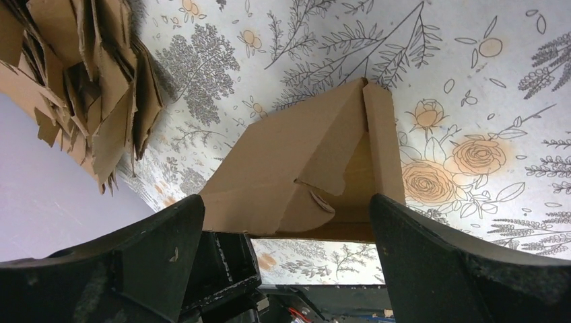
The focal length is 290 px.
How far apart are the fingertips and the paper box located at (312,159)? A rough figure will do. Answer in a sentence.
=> The paper box located at (312,159) is 28 millimetres away.
